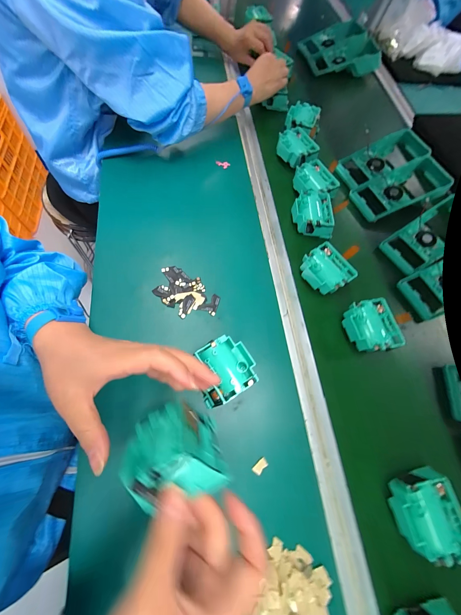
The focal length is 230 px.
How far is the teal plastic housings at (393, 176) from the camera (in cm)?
49.2
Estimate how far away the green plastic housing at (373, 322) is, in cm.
35.0
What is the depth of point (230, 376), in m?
0.30
